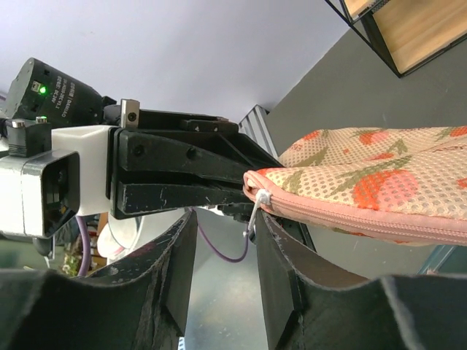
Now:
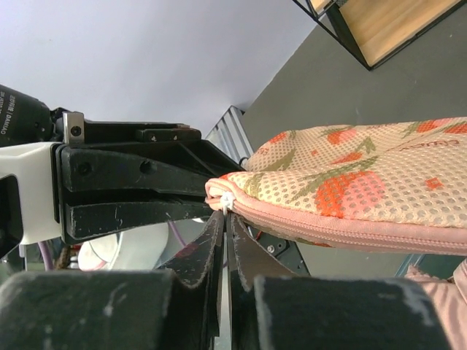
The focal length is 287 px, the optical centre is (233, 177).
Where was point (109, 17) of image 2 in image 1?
[148, 13]
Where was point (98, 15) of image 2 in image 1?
[139, 11]
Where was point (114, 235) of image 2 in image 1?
[134, 223]
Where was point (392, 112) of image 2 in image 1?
[420, 120]
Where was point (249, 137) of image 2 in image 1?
[272, 137]
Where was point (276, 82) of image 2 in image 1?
[303, 84]
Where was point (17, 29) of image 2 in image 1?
[65, 21]
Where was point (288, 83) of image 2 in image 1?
[315, 86]
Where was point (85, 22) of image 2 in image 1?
[126, 16]
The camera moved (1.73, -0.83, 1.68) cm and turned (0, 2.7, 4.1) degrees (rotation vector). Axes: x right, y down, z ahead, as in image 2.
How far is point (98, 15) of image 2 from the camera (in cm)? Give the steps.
In image 1: (139, 11)
Lens distortion: small
Without the rotation = (139, 11) rotated by (0, -2.7, -4.1) degrees = (112, 16)
Shift in x = 112 - 98 = 14 px
Pixels from centre = 112 - 233 = -121 px
Depth = (focal length * move right - pixels from centre * move ahead) / shift = (287 * 1.73 - (-121) * 1.68) / 14 = (496.51 - (-203.28)) / 14 = 699.79 / 14 = 50.0 cm
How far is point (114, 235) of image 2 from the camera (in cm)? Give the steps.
In image 1: (134, 223)
Lens distortion: small
Without the rotation = (134, 223) rotated by (0, -2.7, -4.1) degrees = (122, 231)
Shift in x = 122 - 114 = 8 px, too small to triangulate
Depth ~ 81.0 cm
